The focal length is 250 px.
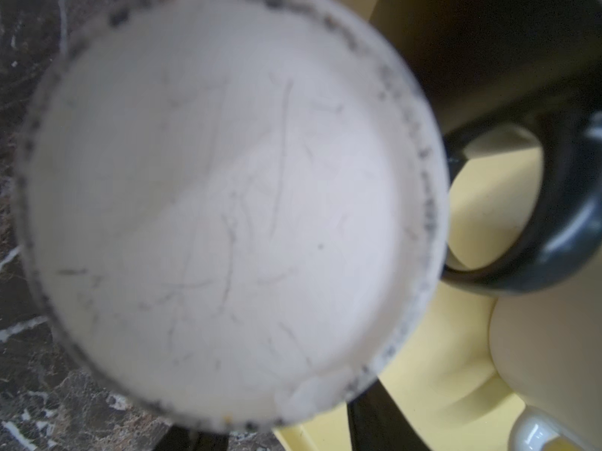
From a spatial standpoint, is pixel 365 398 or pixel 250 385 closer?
pixel 250 385

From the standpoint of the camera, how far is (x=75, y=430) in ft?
0.501

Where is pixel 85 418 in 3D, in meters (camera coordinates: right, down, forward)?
(-0.135, 0.114, 0.152)

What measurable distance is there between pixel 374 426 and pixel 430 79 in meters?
0.088

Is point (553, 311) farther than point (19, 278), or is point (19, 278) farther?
point (19, 278)

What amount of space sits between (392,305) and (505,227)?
13.2 centimetres

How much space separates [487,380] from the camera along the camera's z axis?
0.482ft

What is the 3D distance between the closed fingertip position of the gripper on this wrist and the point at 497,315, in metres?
0.118

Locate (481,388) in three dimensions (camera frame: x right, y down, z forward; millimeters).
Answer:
(102, 87, 147)

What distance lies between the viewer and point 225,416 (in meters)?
0.043

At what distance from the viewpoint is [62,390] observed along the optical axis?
149mm

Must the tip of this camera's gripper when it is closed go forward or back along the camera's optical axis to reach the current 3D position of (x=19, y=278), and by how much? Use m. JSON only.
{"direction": "forward", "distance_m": 0.047}

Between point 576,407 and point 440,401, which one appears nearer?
point 576,407

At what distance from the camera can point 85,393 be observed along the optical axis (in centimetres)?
15.0

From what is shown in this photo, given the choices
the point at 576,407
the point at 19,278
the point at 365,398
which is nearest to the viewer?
the point at 365,398

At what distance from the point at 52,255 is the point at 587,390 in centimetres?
16.4

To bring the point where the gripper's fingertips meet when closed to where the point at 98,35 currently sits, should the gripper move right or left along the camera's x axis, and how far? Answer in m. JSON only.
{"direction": "left", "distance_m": 0.025}

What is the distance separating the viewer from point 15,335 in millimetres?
145

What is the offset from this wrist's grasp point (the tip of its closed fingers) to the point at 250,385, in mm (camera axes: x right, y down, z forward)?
(-4, -25, -50)

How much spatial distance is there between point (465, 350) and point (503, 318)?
0.085 feet

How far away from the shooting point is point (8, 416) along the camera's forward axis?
0.151 meters

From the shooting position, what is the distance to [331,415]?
0.147 meters

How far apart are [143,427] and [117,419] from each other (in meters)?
0.017

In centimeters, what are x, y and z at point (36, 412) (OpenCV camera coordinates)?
(-16.7, 11.0, 15.1)

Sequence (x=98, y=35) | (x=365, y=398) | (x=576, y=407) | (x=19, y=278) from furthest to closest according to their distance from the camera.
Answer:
(x=19, y=278)
(x=576, y=407)
(x=365, y=398)
(x=98, y=35)

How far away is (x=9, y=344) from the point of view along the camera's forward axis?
0.146 m
